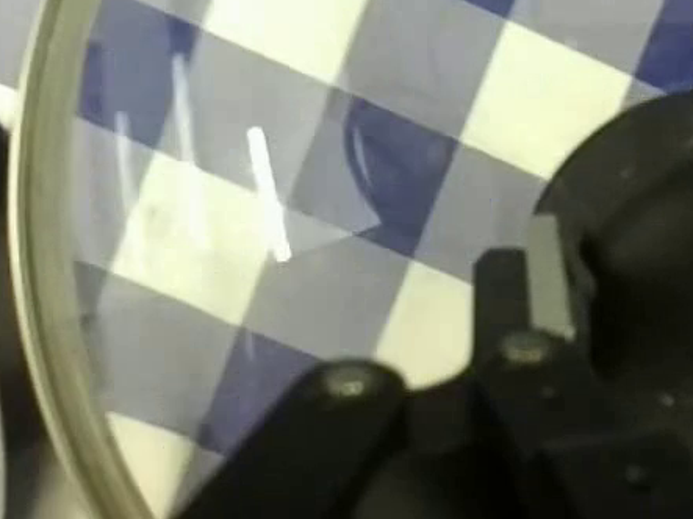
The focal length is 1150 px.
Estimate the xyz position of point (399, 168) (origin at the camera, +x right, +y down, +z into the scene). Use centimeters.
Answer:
(1.7, -2.9, 36.8)

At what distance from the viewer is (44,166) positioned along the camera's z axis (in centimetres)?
22.3

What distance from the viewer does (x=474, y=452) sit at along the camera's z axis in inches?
4.67

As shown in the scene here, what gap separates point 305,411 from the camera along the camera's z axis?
0.116 meters

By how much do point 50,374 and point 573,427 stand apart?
13.9 cm

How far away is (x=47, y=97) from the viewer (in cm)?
22.0

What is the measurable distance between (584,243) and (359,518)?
61 mm

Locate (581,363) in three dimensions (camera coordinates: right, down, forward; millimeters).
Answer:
(25, 11, 122)

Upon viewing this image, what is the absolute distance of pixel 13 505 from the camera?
32.7cm

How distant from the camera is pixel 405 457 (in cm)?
11.6

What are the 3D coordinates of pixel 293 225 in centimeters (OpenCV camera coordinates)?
(-1.6, -1.1, 37.4)

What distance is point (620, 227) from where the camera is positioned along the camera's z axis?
0.495 ft

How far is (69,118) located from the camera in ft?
0.736

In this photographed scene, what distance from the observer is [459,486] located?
4.66 inches

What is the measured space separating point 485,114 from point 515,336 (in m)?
0.243
